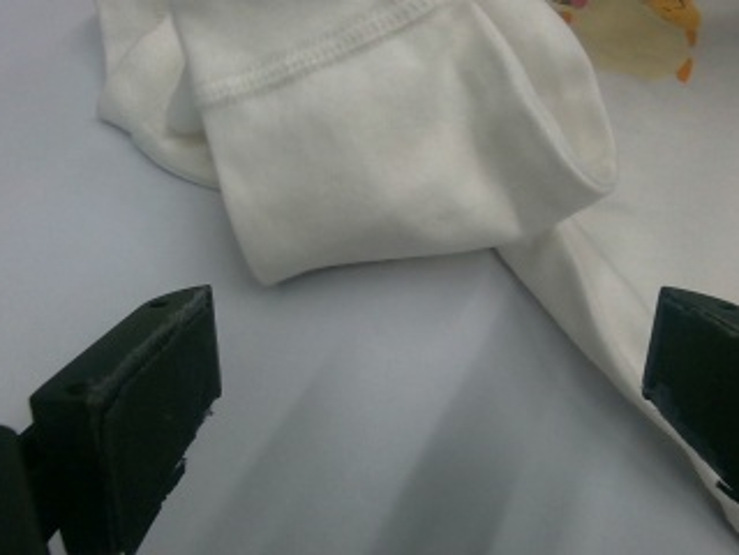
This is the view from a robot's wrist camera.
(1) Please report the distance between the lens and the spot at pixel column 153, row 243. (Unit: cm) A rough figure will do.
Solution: 15
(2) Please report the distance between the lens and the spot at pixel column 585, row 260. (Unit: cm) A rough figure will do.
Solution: 16
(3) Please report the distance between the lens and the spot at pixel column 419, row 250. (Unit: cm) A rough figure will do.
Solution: 14
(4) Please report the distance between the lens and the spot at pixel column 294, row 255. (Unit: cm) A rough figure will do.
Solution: 14
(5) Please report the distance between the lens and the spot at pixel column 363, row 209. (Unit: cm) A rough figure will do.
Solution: 13
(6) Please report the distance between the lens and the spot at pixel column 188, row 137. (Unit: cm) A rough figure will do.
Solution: 17
